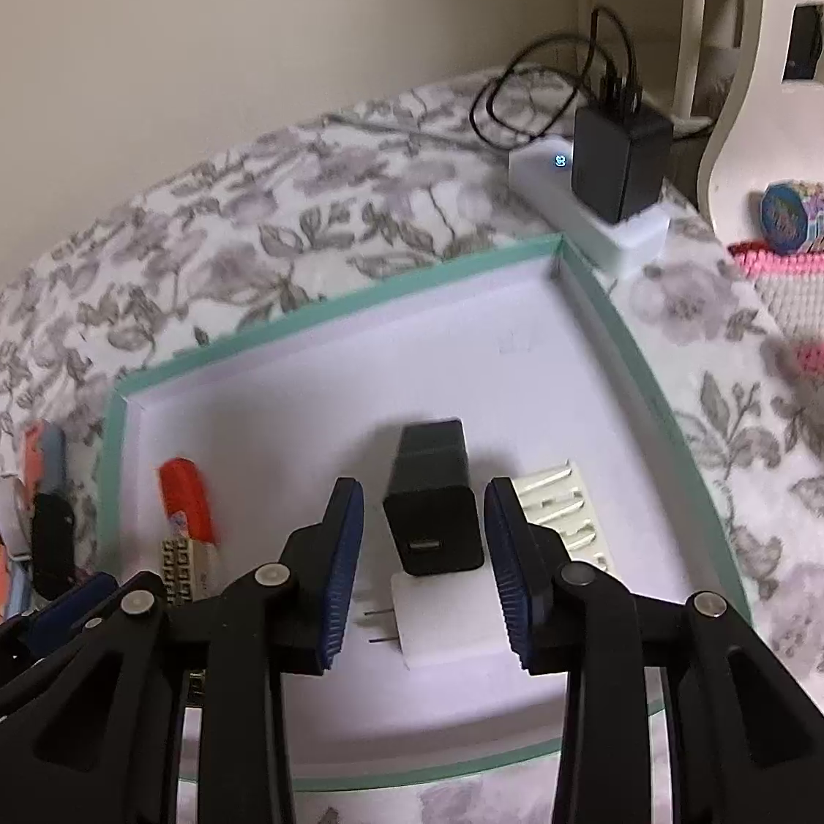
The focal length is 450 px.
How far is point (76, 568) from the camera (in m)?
0.214
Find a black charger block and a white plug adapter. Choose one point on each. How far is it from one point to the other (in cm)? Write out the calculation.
Black charger block: pixel (433, 510), depth ≈ 14.5 cm
White plug adapter: pixel (415, 627), depth ≈ 15.0 cm
Difference in the image plane ≈ 5.0 cm
Depth difference = 15.0 − 14.5 = 0.5 cm
Distance = √(difference in the image plane² + depth difference²) = √(5.0² + 0.5²) = 5.0 cm
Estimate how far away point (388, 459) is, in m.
0.215
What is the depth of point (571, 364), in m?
0.223
